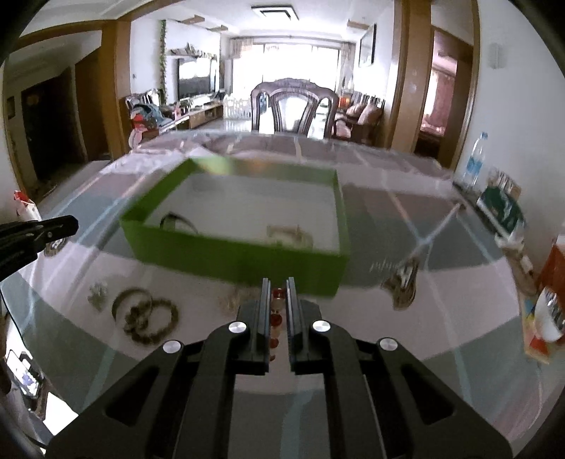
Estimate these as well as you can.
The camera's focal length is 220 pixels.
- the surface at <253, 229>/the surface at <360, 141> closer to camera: surface at <253, 229>
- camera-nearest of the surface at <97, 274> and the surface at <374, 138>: surface at <97, 274>
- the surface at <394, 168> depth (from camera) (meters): 0.588
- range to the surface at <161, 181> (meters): 0.299
